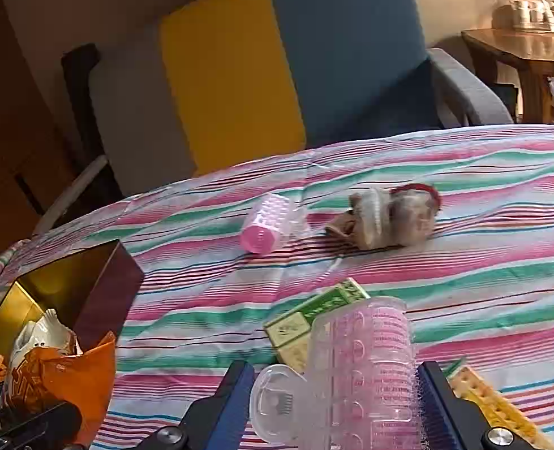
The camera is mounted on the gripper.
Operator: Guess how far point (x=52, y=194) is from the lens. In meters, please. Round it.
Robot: 1.43
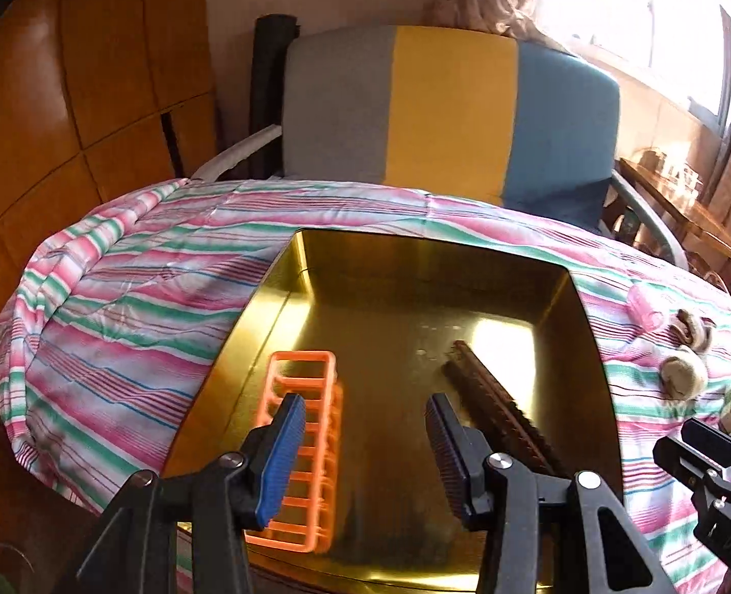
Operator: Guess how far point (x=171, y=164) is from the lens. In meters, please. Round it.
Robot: 1.02
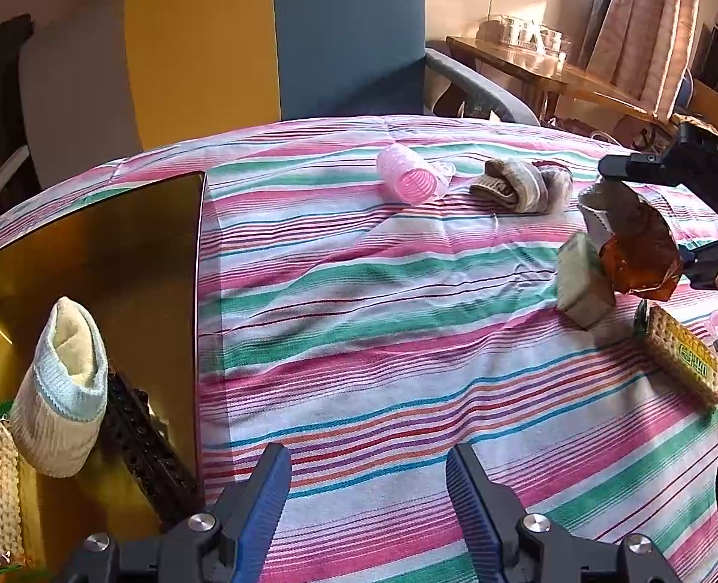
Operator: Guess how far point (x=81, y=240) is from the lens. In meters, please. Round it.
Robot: 0.23
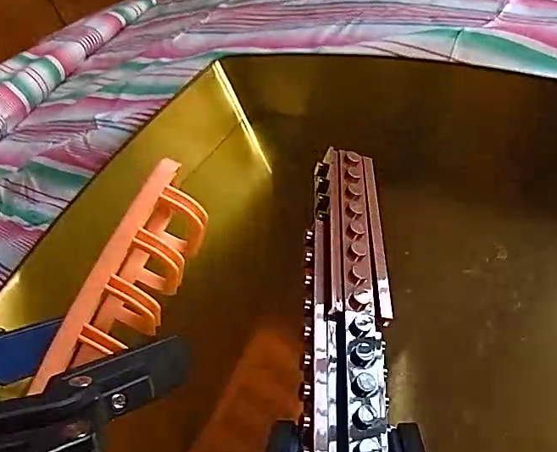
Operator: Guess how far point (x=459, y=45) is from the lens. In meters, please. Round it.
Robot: 0.33
